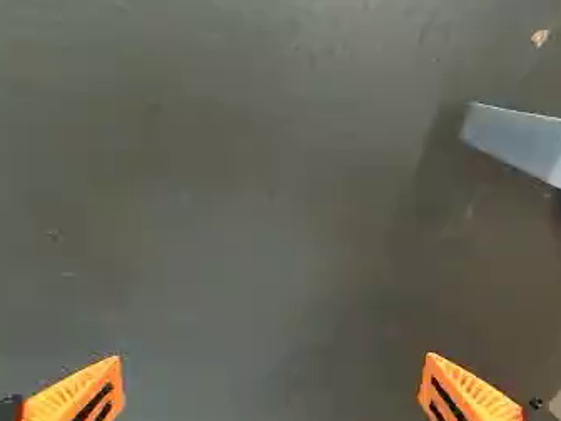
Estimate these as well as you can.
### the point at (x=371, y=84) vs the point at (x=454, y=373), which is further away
The point at (x=371, y=84).

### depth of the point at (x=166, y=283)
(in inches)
9.0 in.

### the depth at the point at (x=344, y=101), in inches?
8.8 in.

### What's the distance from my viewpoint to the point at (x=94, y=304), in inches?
9.0 in.

